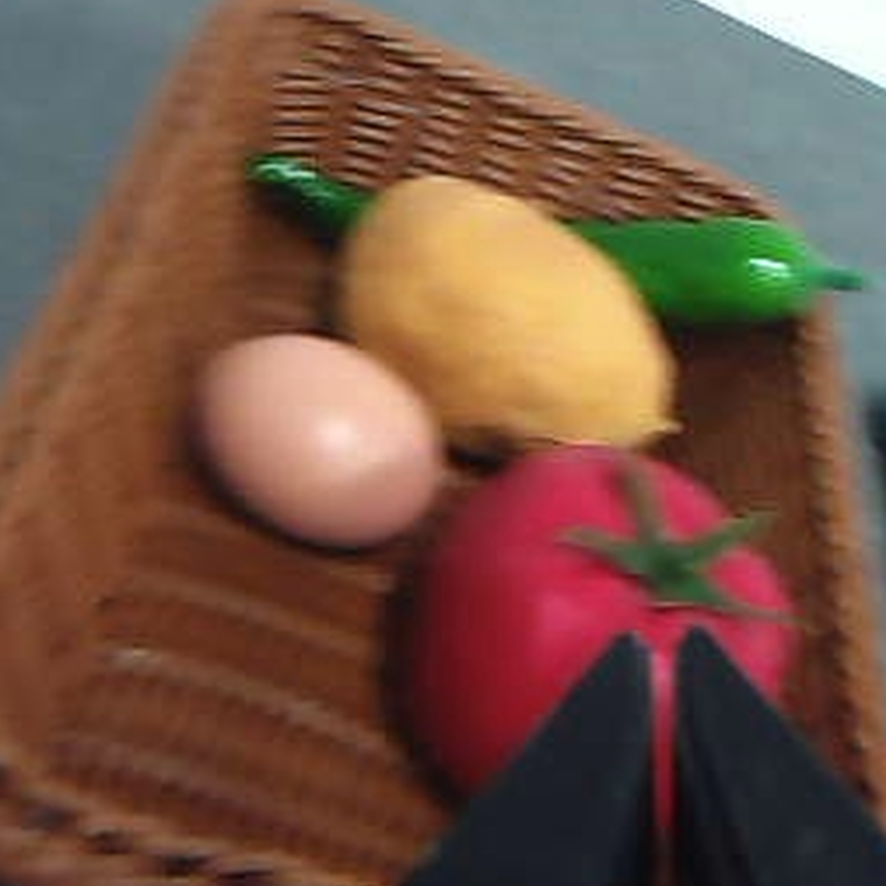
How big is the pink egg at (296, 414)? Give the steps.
True size ≈ 5.7 cm
Opposite edges: (231, 349), (407, 524)
Size in pixels = √((407 - 231)² + (524 - 349)²) = 248 px
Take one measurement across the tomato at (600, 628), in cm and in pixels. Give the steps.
True size ≈ 7.9 cm
Opposite edges: (417, 599), (790, 659)
Size in pixels = √((790 - 417)² + (659 - 599)²) = 378 px
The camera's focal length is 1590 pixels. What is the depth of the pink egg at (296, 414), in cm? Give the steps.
Depth = focal length · true size / size in pixels = 1590 · 5.7 / 248 = 36.5 cm
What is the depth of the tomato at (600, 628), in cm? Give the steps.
Depth = focal length · true size / size in pixels = 1590 · 7.9 / 378 = 33.2 cm
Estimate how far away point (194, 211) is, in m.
0.387
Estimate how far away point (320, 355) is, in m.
0.363
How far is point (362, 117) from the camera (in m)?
0.475
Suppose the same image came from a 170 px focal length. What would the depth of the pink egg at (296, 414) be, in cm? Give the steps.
Depth = focal length · true size / size in pixels = 170 · 5.7 / 248 = 3.9 cm
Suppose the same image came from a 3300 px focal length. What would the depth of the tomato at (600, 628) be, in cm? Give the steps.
Depth = focal length · true size / size in pixels = 3300 · 7.9 / 378 = 69.0 cm
